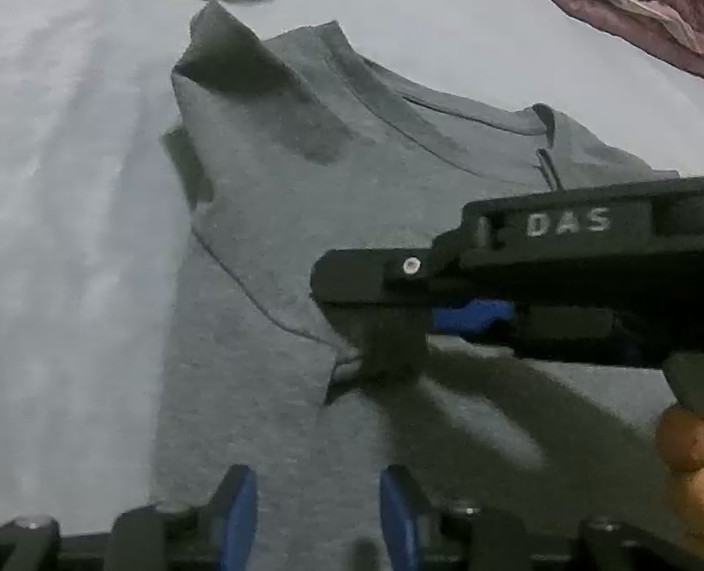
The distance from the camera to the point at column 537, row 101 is 20 inches.
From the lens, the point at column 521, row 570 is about 3 inches away.
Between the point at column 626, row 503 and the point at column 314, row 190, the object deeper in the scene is the point at column 314, row 190.
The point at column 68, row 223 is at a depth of 9 inches.
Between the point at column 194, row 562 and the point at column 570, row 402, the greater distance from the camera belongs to the point at column 570, row 402.
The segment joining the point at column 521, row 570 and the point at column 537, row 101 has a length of 19 inches.
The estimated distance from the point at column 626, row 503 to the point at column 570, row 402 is 2 inches.
